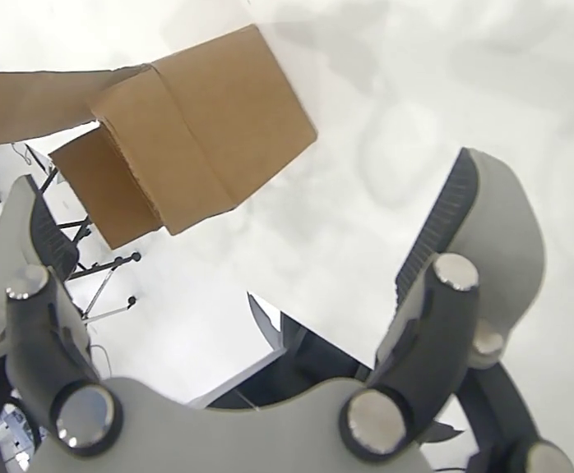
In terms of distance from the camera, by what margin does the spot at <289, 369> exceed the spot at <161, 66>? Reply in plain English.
Seen from the camera, the spot at <289, 369> lies further off than the spot at <161, 66> by about 0.702 m.
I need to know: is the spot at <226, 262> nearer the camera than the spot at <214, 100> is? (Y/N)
N.
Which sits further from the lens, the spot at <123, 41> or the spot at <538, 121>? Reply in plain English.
Comparing how far the spot at <538, 121> and the spot at <123, 41> are from the camera, the farther is the spot at <123, 41>.
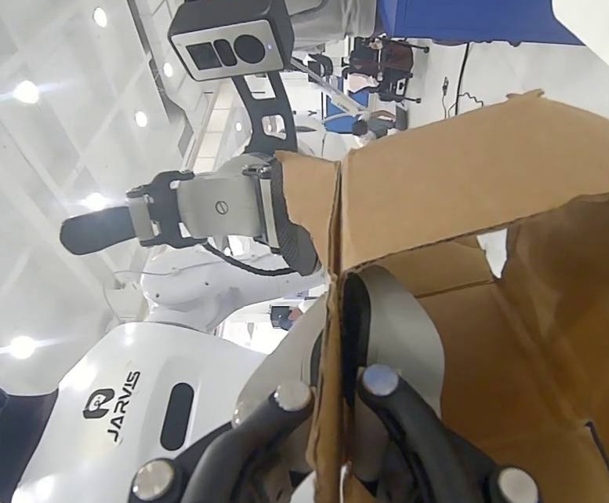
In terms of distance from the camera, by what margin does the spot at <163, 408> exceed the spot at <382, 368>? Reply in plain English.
Seen from the camera, the spot at <163, 408> lies further off than the spot at <382, 368> by about 0.287 m.
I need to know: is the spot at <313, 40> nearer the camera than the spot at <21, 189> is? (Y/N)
Y.
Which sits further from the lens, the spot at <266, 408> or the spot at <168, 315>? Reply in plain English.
Comparing how far the spot at <168, 315> and the spot at <266, 408> are from the camera, the farther is the spot at <168, 315>.
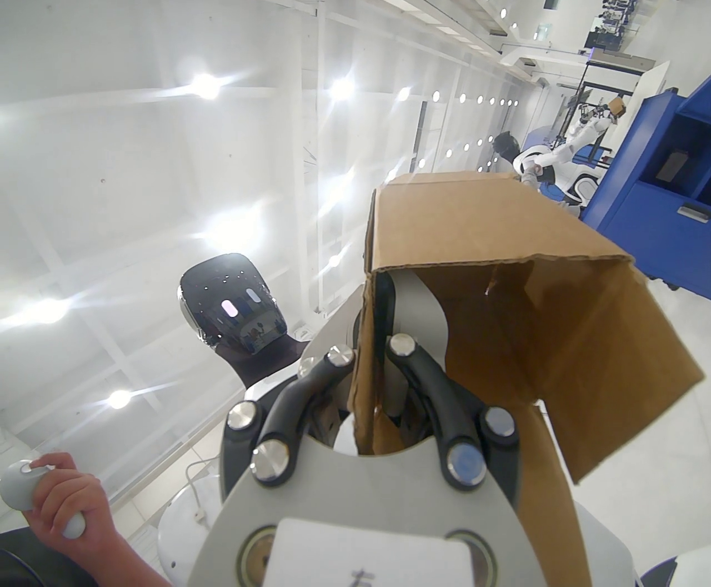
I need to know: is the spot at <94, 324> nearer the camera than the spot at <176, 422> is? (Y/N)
Y.
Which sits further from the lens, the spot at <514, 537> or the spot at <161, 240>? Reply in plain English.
Comparing how far the spot at <161, 240> and the spot at <514, 537> are from the camera, the farther is the spot at <161, 240>.
